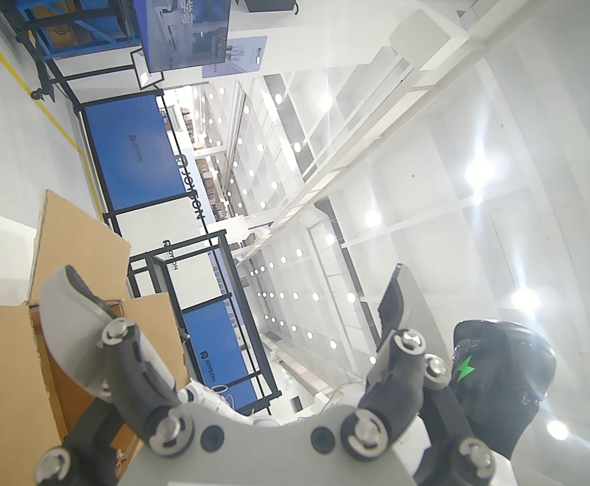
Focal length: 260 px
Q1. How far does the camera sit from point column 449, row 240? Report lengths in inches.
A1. 186.7 in

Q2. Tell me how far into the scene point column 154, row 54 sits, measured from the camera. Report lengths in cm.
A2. 224.5 cm

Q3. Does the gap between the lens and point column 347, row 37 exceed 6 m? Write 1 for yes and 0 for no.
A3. 0

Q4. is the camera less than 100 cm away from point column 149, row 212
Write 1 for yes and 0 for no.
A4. 0

